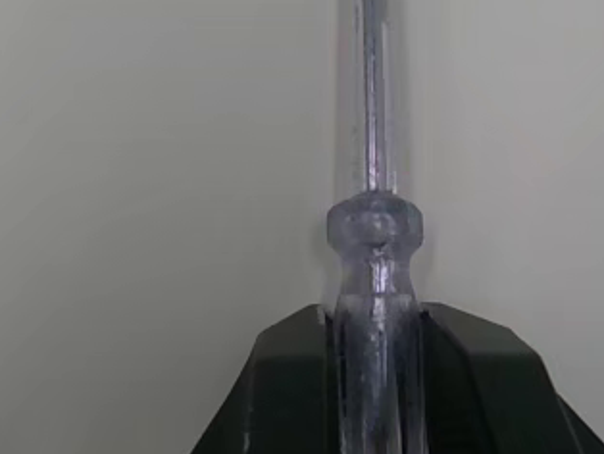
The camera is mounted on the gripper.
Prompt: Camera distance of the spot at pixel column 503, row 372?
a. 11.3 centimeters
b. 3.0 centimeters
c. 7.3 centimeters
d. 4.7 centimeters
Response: c

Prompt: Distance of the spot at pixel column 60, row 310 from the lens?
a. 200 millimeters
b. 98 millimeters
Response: b

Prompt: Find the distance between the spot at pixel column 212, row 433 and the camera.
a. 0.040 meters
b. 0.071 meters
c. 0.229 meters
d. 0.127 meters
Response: b

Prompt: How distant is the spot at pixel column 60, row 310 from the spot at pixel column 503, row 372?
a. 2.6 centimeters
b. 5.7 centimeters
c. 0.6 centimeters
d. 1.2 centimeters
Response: b

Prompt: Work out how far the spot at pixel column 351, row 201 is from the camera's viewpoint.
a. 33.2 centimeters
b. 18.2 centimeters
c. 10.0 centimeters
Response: c

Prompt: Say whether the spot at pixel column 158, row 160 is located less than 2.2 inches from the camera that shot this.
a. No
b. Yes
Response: a

